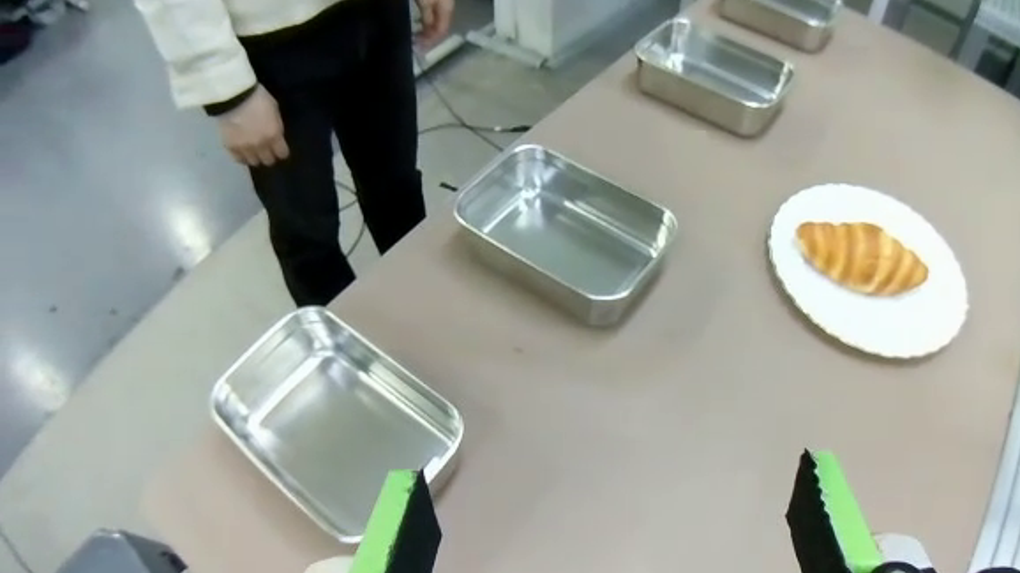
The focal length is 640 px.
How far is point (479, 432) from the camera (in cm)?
49.8
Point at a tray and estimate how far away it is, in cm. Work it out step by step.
Position in the image: (547, 221)
Edges: (468, 185), (652, 279)
Apparent size = sqrt((652 - 468)^2 + (279 - 185)^2) = 207 px
True size ≈ 19.0 cm
Depth = focal length * true size / apparent size = 640 * 19.0 / 207 = 58.7 cm
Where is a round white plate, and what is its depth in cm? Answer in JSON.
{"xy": [911, 325], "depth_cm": 56.5}
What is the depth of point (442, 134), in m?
2.08
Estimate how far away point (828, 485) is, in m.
0.12
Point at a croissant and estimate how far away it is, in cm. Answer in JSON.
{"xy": [860, 256], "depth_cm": 57.3}
